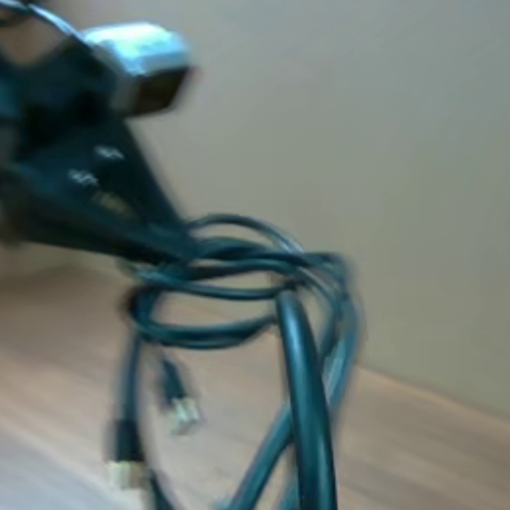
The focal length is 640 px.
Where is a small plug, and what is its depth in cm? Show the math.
Location: (126, 458)
Endpoints: (127, 418), (127, 487)
Size in pixels = 487 − 418 = 69 px
Real size ≈ 3.0 cm
Depth = focal length × real size / size in pixels = 640 × 3.0 / 69 = 27.8 cm
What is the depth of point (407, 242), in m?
0.771
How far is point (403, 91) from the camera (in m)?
0.718
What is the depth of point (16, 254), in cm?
106.0
